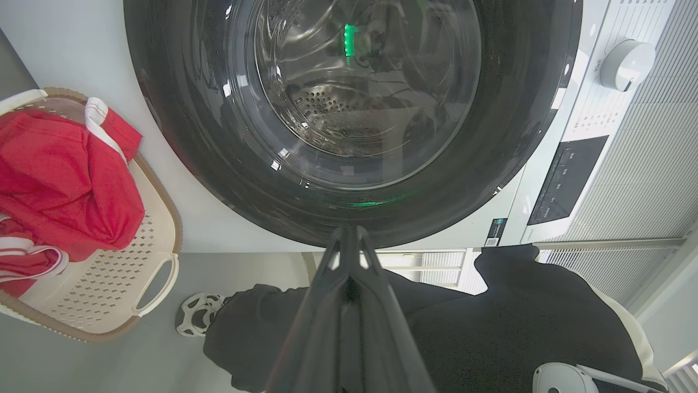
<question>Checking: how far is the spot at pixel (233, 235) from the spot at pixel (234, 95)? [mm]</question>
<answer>252</answer>
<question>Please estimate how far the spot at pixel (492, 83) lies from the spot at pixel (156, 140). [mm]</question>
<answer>518</answer>
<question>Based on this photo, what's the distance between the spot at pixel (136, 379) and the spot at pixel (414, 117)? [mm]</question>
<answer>772</answer>
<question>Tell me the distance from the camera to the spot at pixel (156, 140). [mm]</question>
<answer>429</answer>
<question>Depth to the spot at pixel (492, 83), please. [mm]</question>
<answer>342</answer>
